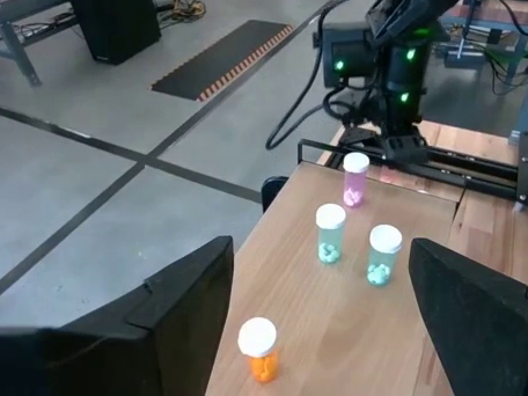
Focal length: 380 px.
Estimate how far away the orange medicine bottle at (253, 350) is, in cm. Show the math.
Real span: about 2.3 cm
Edge pixels: (241, 351), (275, 349)
Span in pixels = sqrt((275 - 241)^2 + (351 - 349)^2) = 34 px
Depth = focal length * real span / span in pixels = 380 * 2.3 / 34 = 25.7 cm
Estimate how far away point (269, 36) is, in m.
3.162
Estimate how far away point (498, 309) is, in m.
0.070
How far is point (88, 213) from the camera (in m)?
1.755
